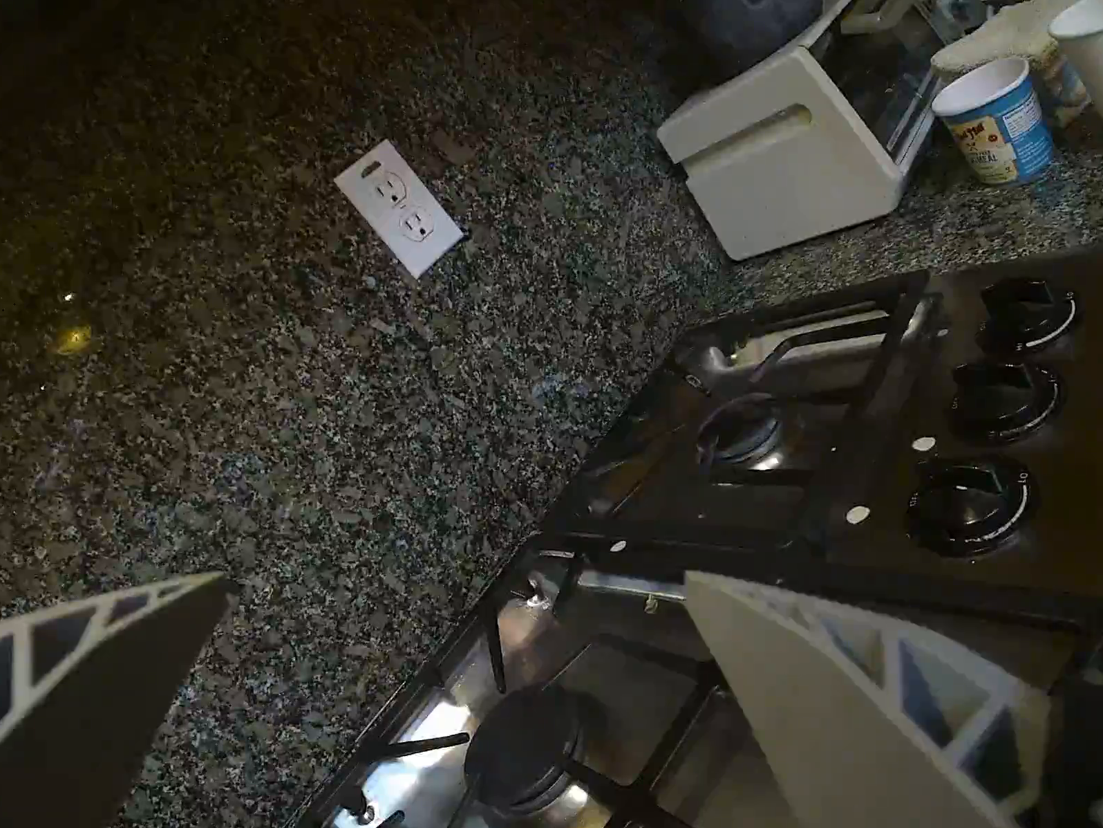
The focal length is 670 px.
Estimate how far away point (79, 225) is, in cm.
48.0
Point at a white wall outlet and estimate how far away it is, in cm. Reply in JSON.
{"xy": [383, 186], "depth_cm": 59.5}
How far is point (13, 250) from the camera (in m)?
0.458
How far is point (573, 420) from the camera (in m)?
0.668
